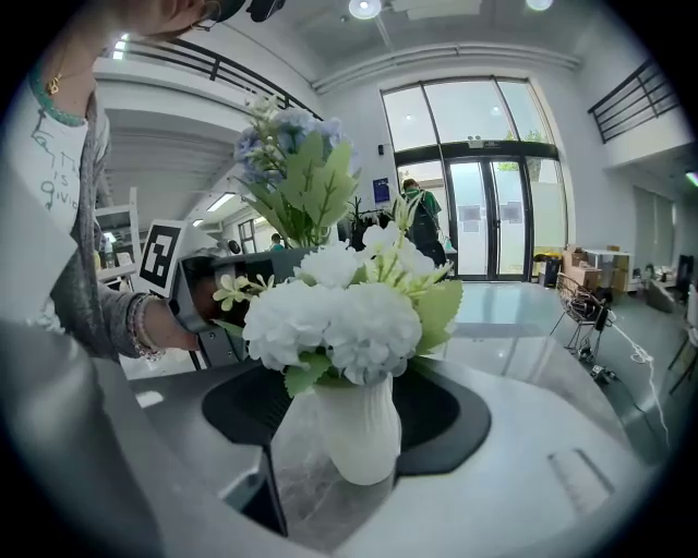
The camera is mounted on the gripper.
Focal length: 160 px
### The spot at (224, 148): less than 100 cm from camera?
no

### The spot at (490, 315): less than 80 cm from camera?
no

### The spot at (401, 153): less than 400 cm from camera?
yes

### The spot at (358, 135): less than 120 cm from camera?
no

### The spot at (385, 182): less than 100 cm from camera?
no

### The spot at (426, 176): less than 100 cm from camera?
no

